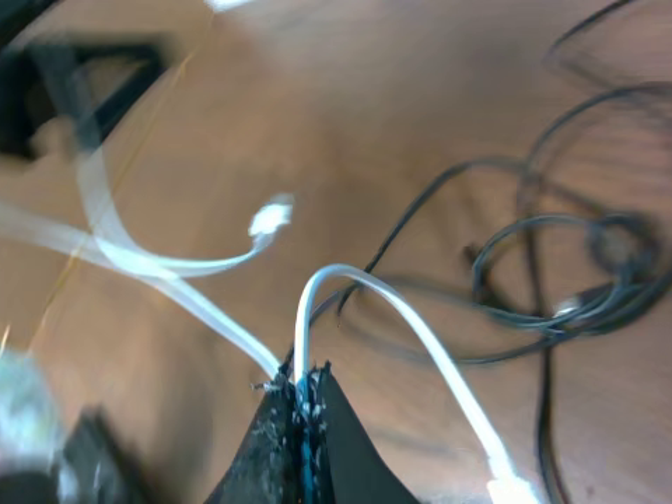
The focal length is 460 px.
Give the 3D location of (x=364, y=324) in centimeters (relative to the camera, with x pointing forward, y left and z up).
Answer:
(39.2, -2.3, -6.1)

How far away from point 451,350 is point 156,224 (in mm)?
528

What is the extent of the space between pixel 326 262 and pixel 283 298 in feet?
0.196

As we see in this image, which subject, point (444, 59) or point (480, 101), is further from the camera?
point (444, 59)

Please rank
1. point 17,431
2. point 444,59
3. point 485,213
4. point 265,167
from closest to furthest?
point 485,213 → point 444,59 → point 265,167 → point 17,431

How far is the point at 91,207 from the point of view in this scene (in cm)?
84.1

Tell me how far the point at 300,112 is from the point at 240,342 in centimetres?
30.2

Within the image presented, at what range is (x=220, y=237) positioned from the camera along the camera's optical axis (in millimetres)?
574

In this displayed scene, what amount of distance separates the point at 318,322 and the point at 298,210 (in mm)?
141

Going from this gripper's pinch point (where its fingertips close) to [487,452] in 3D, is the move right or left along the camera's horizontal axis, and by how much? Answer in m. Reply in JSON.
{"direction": "right", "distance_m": 0.105}

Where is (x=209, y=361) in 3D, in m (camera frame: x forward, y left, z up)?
(0.489, 0.140, -0.121)

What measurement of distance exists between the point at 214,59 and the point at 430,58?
1.659 ft

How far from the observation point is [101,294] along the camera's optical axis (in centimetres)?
71.4

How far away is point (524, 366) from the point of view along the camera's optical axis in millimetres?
307

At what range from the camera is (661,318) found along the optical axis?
0.277 metres

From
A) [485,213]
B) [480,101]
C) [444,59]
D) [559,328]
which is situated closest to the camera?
[559,328]

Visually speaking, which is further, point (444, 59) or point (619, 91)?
point (444, 59)

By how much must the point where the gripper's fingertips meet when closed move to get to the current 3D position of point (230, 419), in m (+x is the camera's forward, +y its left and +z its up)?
(0.341, 0.093, -0.129)

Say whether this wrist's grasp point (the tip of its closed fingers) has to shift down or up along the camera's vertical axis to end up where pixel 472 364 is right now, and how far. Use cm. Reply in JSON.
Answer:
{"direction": "down", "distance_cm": 4.4}

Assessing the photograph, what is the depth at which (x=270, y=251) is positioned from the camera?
1.652 feet

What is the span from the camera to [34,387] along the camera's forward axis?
74.4 centimetres

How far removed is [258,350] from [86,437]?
0.274 m

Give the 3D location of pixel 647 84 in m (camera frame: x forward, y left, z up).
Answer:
(0.338, -0.216, 0.117)

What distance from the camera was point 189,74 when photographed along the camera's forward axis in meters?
0.875

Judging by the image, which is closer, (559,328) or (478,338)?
(559,328)

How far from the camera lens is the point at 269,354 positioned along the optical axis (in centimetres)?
44.0

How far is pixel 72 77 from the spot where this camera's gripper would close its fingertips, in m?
0.228
